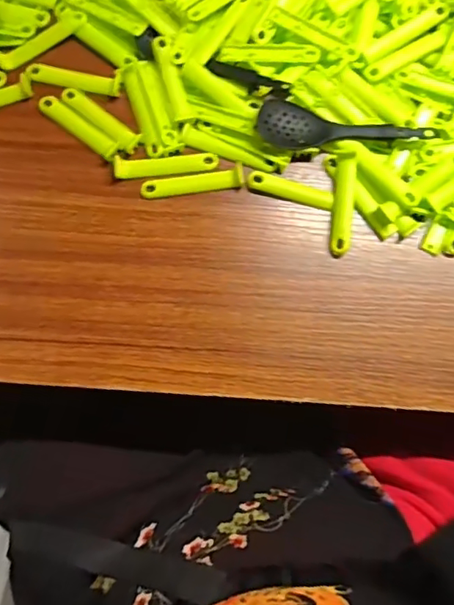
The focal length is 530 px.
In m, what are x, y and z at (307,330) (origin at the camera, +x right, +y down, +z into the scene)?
(0.057, 0.018, 0.386)

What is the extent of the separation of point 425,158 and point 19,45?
13.02 inches

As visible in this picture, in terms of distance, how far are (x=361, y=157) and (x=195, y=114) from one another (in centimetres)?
13.0

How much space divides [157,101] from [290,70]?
0.351 ft

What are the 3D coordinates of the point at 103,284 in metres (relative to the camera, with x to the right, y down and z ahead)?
(-0.089, -0.015, 0.386)

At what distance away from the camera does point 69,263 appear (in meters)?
0.389

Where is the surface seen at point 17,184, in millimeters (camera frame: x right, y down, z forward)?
(-159, -91, 398)

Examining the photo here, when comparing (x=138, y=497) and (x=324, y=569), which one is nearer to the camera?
(x=324, y=569)

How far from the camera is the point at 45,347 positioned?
0.377 meters

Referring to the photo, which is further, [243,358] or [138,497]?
[138,497]

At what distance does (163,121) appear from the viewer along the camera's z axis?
395 millimetres

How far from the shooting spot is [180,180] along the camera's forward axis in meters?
0.396

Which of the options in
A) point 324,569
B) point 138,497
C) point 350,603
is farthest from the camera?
point 138,497

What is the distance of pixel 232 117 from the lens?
40.0cm

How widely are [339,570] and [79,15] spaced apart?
0.450m

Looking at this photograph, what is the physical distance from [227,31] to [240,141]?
0.307ft

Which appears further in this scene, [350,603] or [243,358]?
[243,358]

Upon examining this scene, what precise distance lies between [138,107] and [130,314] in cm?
16.0

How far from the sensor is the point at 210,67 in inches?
15.65

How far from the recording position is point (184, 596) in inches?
14.90

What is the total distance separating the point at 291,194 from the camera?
1.297 feet

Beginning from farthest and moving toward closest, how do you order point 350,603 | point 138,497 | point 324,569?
1. point 138,497
2. point 324,569
3. point 350,603

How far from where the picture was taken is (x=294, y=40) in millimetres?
409
